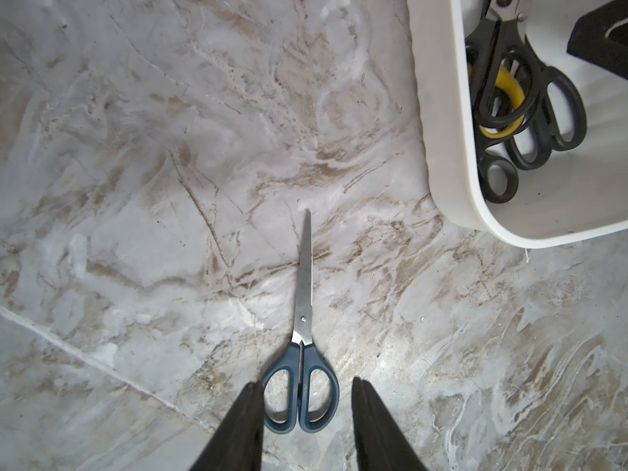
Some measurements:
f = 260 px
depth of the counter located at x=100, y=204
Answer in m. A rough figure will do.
0.19
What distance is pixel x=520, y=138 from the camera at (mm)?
224
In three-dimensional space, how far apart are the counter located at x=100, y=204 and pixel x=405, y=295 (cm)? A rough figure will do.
24
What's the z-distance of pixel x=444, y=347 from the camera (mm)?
230
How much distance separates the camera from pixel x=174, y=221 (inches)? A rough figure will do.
8
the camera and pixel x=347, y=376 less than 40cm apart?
Yes.
